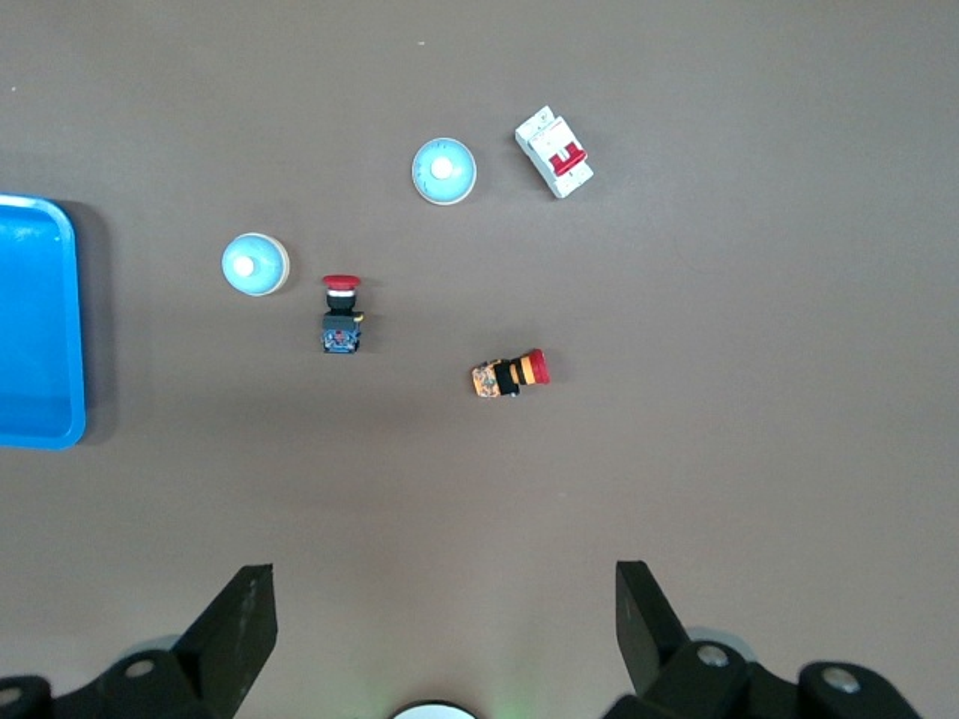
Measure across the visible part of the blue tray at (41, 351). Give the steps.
Physical size ~ 25.9 cm
Edge pixels: (42, 199), (42, 448)
Apparent size = 448 - 199 = 249 px
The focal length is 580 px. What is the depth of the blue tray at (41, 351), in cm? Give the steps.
Depth = focal length * physical size / apparent size = 580 * 25.9 / 249 = 60.3 cm
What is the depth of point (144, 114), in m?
0.574
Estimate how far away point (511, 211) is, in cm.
59.4
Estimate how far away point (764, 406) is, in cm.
63.8
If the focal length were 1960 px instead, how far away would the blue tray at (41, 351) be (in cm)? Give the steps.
Depth = focal length * physical size / apparent size = 1960 * 25.9 / 249 = 203.9 cm
